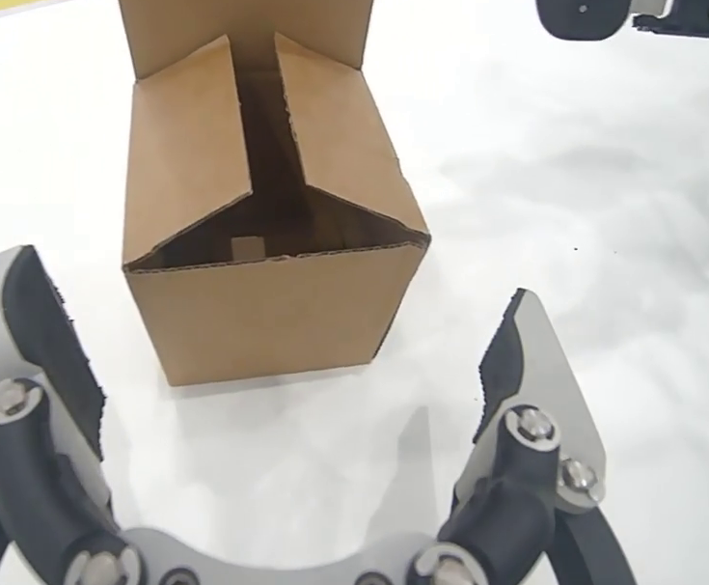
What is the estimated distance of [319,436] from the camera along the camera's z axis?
0.179m

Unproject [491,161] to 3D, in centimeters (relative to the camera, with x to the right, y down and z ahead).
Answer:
(7.9, -7.6, 27.9)

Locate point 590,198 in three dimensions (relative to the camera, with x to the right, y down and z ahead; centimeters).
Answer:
(13.0, -5.3, 27.5)

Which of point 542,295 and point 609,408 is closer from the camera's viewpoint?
point 609,408

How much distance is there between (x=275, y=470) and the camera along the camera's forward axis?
16.9cm

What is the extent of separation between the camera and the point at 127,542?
58 mm

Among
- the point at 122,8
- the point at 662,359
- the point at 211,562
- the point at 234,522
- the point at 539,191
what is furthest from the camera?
the point at 539,191

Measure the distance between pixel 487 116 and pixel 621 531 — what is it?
0.758 feet

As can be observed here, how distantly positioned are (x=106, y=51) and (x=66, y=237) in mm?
161

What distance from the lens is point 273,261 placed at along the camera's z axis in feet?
0.402

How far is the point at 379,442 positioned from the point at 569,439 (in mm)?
98

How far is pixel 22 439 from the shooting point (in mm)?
65

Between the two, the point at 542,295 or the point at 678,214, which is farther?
the point at 678,214

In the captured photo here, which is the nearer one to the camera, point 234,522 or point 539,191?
point 234,522

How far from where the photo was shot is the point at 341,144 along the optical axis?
135 millimetres

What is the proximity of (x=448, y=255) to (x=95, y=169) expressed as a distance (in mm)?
192

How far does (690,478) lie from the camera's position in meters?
0.197

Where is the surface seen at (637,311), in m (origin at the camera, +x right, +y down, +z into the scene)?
(0.132, 0.009, 0.237)

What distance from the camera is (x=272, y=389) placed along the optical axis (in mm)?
185

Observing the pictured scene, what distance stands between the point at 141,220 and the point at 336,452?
112 mm

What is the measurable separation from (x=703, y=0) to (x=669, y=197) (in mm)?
122

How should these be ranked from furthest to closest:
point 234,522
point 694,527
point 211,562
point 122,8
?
point 694,527 > point 234,522 > point 122,8 > point 211,562

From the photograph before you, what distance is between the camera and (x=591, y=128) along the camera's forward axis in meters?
0.308
